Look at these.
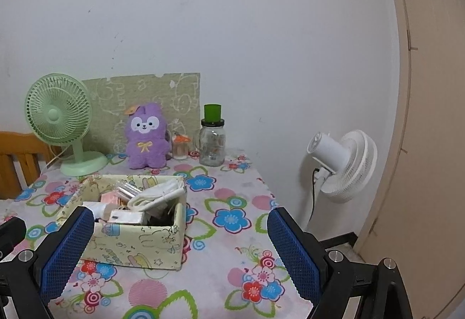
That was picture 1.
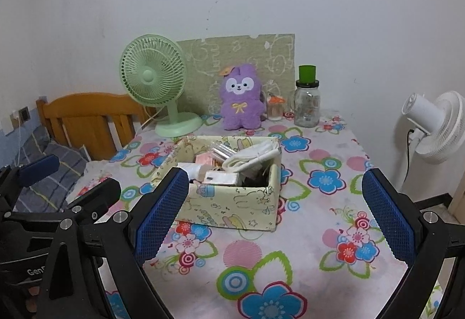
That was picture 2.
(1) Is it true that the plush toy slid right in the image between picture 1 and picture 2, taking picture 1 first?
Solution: yes
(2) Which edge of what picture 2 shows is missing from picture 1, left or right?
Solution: left
